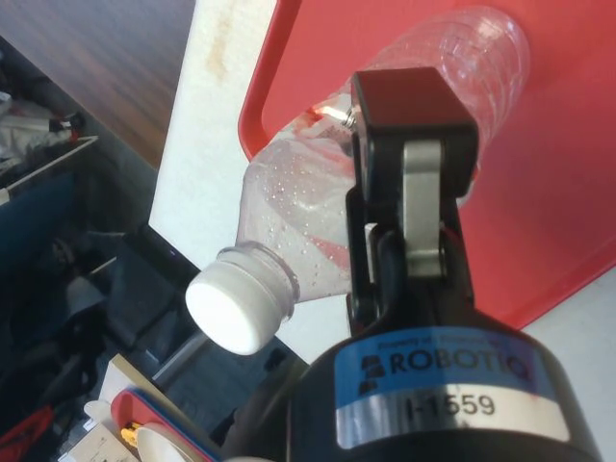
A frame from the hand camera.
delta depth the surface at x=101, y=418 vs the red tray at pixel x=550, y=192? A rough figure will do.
972 mm
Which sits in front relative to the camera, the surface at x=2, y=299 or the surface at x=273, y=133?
the surface at x=273, y=133
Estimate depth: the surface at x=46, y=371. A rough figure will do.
2505 mm
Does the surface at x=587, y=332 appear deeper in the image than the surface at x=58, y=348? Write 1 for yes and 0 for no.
0
